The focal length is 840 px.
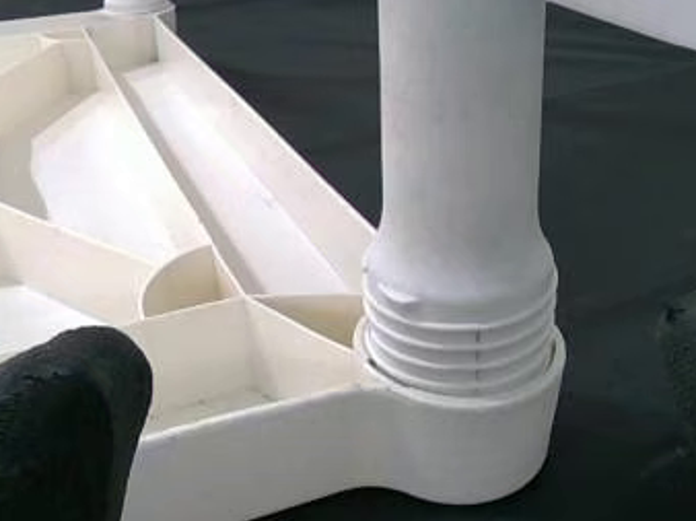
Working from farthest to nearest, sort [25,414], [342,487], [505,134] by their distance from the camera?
[342,487], [505,134], [25,414]

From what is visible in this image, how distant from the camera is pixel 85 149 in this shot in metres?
0.428

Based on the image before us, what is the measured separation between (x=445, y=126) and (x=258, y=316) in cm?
9.2

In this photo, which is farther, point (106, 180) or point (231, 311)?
point (106, 180)

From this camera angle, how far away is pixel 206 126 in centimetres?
45.4

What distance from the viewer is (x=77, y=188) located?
384mm

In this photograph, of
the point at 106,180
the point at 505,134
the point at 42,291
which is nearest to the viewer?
the point at 505,134

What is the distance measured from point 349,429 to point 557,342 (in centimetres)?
5.7

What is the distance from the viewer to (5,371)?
0.080 meters

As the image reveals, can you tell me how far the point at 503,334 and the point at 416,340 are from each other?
20mm

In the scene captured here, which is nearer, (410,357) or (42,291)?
(410,357)

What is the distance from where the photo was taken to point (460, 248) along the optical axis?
18.4cm

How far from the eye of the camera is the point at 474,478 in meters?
0.207

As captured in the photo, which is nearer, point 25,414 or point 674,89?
point 25,414

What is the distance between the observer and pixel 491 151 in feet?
0.572

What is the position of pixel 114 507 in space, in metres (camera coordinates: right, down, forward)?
(-0.024, 0.026, 0.087)

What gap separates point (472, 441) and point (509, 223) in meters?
0.055

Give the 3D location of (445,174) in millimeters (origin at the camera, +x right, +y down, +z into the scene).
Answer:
(21, -18, 177)

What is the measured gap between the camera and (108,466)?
8.5 cm

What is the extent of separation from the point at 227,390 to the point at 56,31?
1.291ft

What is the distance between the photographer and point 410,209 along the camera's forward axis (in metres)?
0.185

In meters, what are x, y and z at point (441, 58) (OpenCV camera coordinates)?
(0.018, -0.040, 0.165)

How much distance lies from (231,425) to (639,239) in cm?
21.3
